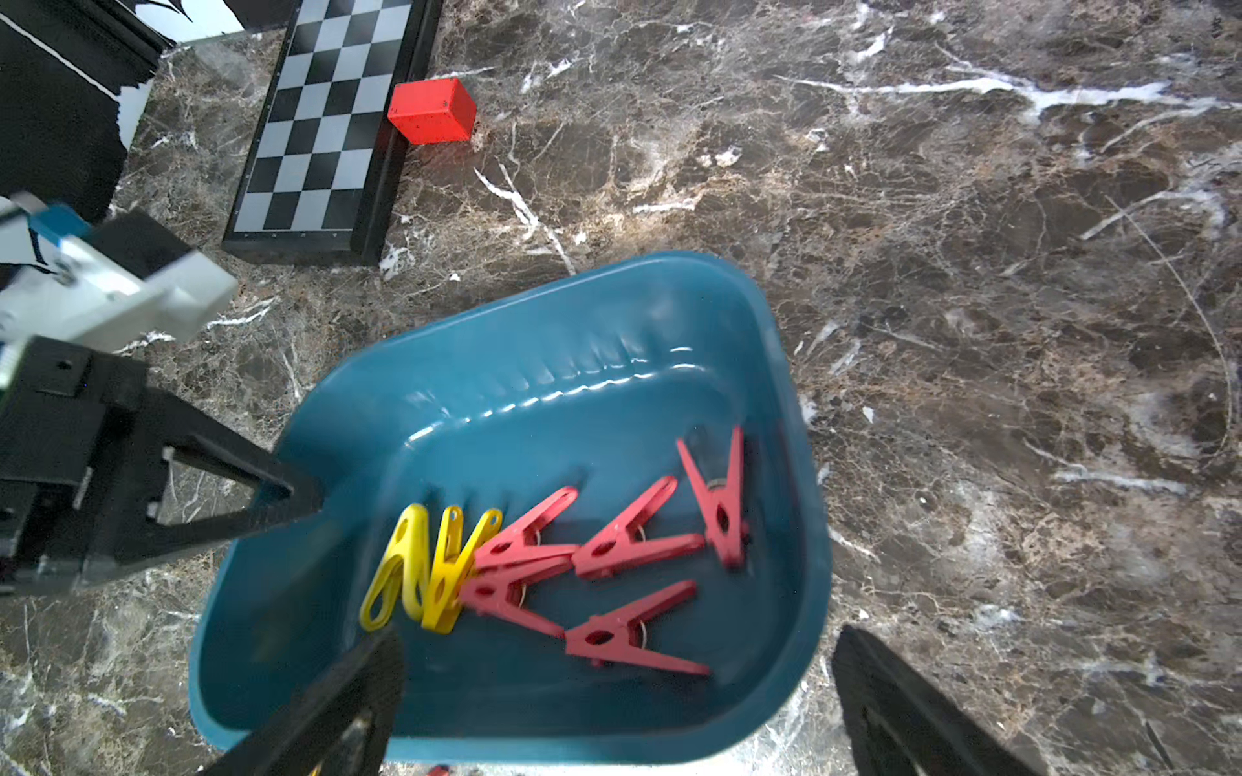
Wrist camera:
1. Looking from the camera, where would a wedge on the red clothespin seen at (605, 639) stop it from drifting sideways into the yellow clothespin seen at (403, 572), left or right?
Left.
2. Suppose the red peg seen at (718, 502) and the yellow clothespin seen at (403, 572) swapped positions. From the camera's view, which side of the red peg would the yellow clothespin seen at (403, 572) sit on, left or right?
Right.
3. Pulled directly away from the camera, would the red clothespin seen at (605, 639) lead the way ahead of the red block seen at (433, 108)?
No.
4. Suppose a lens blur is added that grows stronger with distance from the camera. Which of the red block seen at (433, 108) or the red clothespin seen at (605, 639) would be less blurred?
The red clothespin.
